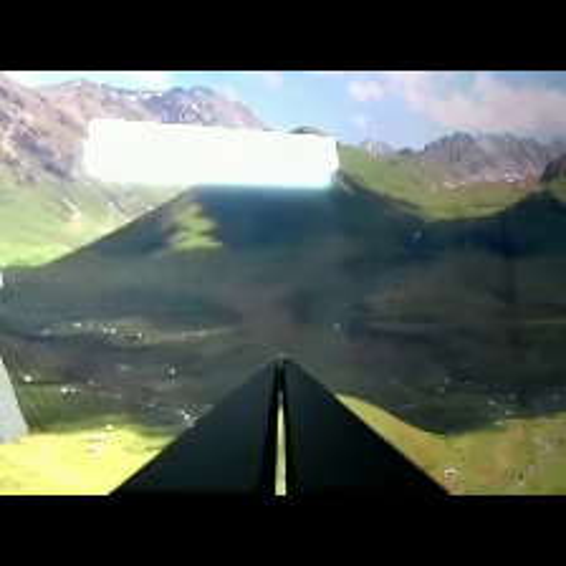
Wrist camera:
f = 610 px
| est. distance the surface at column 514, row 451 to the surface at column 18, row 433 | 15 inches |
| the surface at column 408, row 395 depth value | 18 inches |
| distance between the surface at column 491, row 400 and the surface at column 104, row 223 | 13 inches |
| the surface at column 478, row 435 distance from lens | 19 inches |
